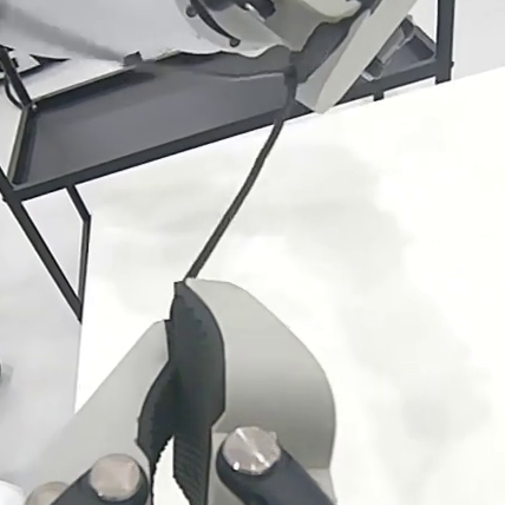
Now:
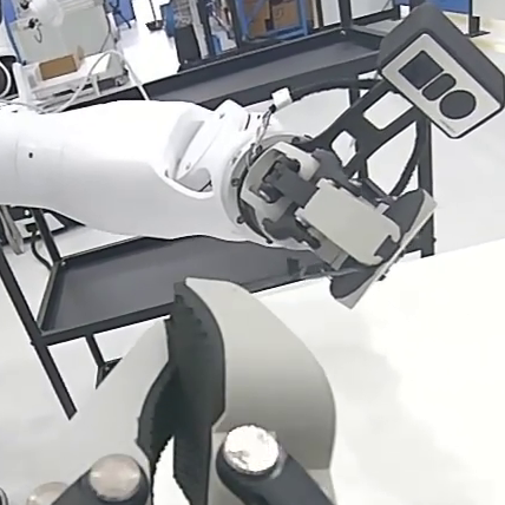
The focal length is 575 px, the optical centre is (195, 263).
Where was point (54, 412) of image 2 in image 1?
[40, 271]
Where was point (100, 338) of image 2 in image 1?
[83, 189]
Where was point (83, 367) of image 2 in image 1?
[65, 222]
